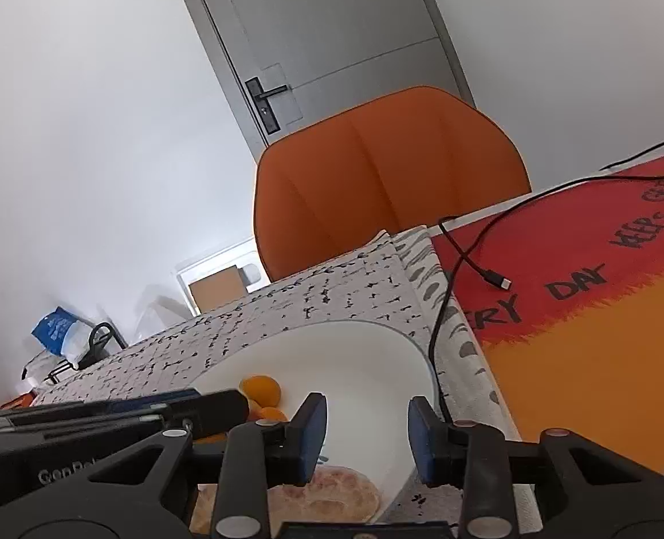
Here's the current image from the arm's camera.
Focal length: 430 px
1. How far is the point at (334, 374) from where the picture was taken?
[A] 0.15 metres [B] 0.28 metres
B
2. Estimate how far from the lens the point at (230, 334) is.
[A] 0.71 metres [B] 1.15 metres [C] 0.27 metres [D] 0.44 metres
D
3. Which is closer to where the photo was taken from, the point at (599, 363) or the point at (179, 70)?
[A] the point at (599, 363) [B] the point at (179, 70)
A
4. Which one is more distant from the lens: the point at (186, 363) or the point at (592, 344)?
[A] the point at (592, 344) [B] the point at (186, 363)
B
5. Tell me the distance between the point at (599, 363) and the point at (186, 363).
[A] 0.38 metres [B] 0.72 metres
A
